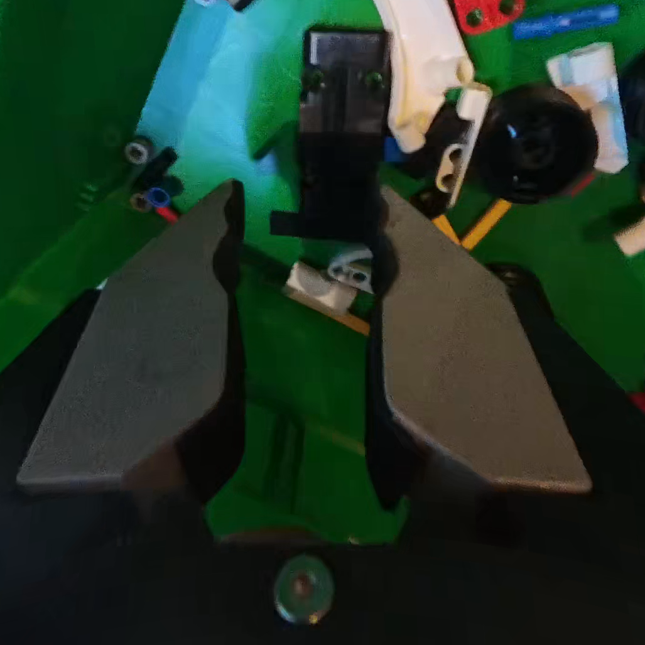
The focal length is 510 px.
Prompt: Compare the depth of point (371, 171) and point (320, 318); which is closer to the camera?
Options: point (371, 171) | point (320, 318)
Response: point (371, 171)

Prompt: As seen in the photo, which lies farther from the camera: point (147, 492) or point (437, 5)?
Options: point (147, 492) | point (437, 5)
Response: point (437, 5)

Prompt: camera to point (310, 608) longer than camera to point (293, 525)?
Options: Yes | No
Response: No

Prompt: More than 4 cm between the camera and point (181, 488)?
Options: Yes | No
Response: Yes

